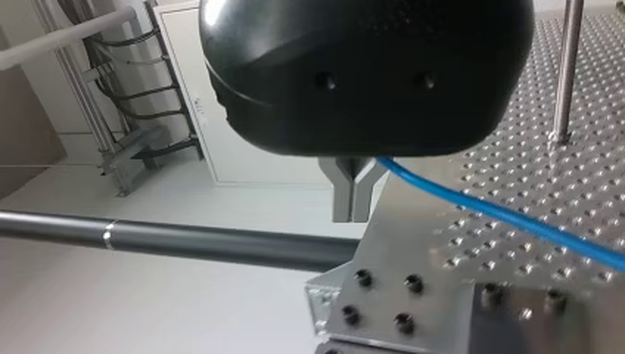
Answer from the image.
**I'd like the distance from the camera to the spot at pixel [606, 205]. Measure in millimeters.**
300 millimeters

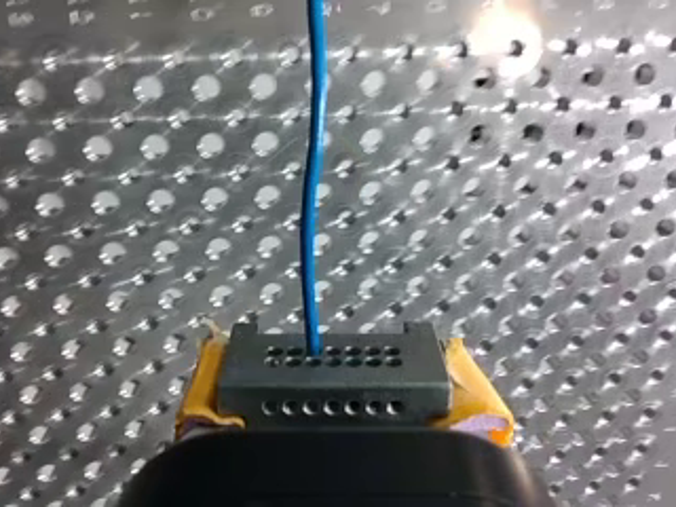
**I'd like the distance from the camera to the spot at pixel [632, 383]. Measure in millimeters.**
289 millimeters

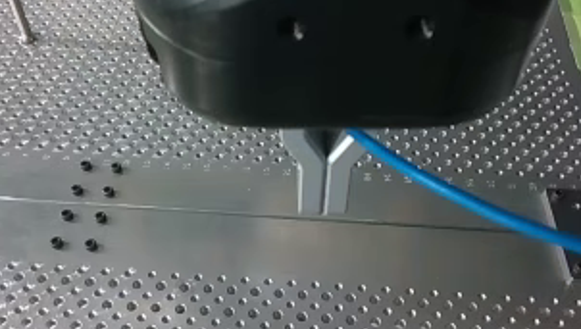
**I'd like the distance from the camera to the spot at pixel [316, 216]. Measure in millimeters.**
537 millimeters

